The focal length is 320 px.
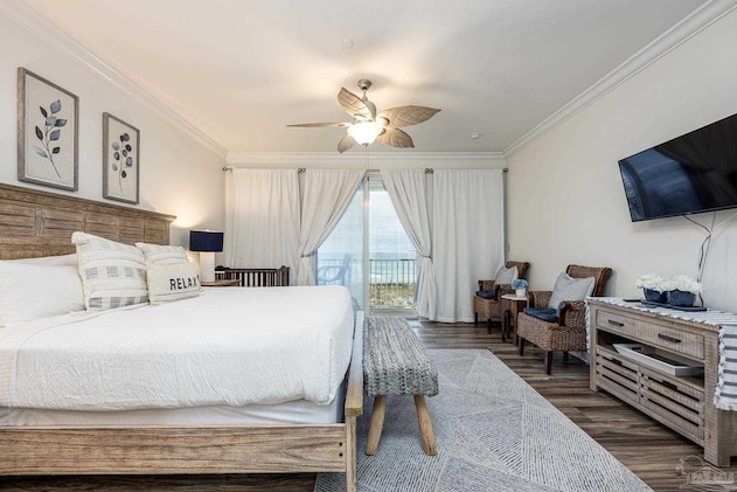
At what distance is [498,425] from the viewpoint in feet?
6.80

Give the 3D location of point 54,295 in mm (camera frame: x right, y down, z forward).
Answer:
(-1771, 277, 1781)

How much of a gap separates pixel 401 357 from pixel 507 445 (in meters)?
0.81

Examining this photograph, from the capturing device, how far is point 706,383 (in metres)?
1.72

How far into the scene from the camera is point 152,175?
333 centimetres

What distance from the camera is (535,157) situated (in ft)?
14.2

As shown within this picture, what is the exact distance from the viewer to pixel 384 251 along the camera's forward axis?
5.30m

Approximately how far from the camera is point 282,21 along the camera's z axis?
218 cm

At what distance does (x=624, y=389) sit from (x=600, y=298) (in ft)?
2.21

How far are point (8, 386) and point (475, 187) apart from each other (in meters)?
5.25

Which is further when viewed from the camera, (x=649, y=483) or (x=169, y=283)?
(x=169, y=283)

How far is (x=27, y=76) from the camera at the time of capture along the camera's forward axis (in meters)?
2.10

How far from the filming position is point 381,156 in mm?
5110

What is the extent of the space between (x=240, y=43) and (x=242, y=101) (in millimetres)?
1002

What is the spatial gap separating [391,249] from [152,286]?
11.9ft

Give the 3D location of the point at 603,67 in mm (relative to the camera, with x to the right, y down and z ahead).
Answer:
(2021, -1538, 2728)

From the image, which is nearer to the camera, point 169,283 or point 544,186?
point 169,283

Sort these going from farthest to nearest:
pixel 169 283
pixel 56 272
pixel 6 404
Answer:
pixel 169 283, pixel 56 272, pixel 6 404

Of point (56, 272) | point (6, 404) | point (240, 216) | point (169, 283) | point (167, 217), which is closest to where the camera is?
point (6, 404)

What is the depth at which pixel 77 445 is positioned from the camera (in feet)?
4.60

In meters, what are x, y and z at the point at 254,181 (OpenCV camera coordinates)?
(-1.83, -1.03, 5.05)

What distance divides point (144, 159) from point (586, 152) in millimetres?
4552

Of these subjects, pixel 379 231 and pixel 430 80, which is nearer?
pixel 430 80
